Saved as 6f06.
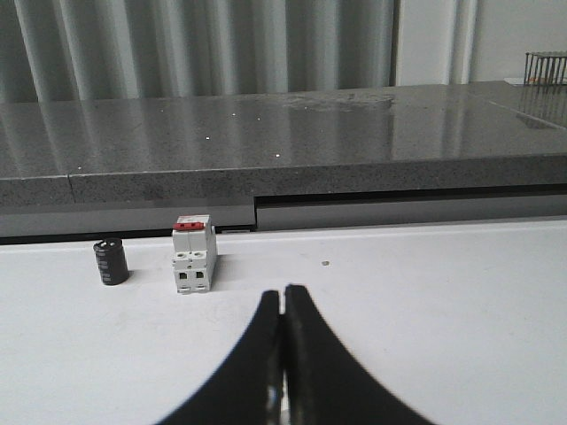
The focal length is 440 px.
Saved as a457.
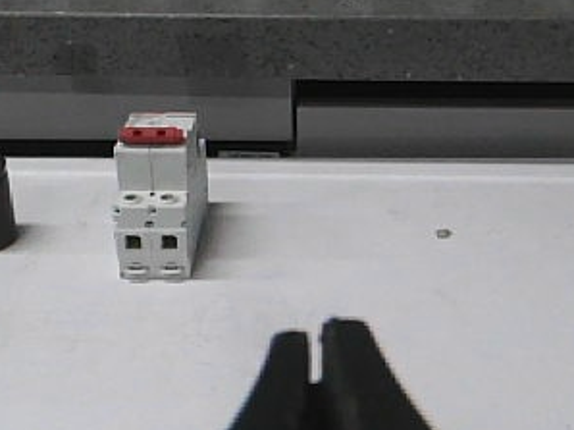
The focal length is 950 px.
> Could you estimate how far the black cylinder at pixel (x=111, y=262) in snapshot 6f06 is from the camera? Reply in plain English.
The black cylinder at pixel (x=111, y=262) in snapshot 6f06 sits about 47.9 centimetres away.
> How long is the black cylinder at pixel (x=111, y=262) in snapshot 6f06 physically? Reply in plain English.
It comes to about 5.4 centimetres.
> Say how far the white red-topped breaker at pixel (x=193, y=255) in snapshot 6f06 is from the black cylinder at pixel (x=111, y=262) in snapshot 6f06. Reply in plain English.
Somewhere around 9.8 centimetres.
